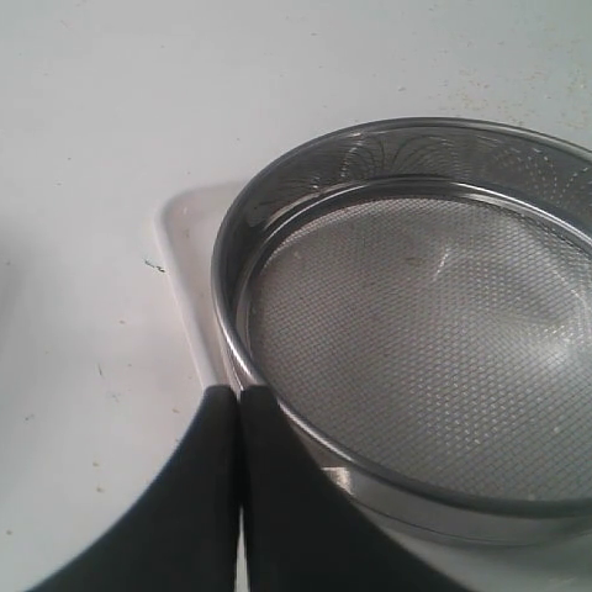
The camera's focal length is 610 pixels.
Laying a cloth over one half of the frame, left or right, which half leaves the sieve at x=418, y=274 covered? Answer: right
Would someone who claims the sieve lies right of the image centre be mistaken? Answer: no
